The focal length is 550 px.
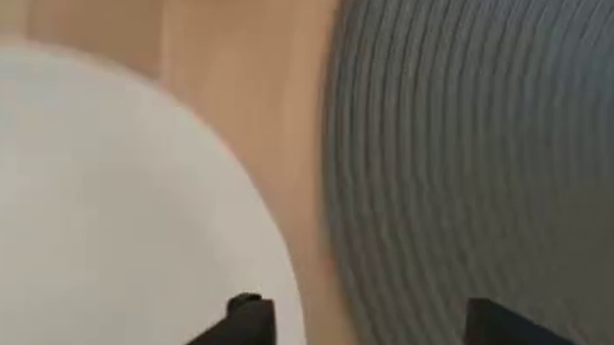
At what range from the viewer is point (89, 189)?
0.191 meters

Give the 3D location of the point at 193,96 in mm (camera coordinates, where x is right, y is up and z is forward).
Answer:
(-42, 28, 210)

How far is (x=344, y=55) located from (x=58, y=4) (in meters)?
0.112

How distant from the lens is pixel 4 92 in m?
0.158

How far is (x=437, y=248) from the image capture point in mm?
193

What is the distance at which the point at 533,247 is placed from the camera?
0.191 meters

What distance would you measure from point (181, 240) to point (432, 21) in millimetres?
121

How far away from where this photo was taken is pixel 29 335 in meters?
0.191

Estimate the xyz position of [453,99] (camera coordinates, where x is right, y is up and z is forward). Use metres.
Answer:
(0.053, 0.026, 0.201)

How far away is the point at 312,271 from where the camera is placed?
7.65 inches

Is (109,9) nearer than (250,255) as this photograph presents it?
No

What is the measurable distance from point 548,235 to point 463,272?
0.109 ft

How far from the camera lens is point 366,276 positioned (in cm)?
19.2

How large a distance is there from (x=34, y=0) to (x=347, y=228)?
149mm

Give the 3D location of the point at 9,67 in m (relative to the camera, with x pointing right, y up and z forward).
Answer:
(-0.080, 0.028, 0.154)

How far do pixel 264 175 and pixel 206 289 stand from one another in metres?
0.046

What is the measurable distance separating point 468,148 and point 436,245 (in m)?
0.037

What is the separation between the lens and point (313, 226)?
0.647ft

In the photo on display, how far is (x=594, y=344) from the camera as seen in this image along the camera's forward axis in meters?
0.183
